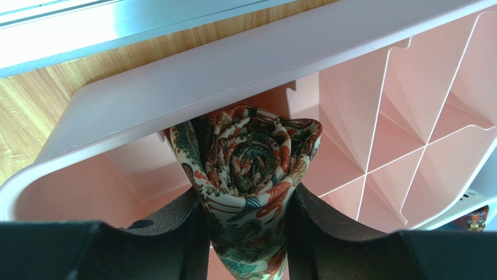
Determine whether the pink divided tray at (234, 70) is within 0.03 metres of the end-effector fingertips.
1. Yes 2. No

2.

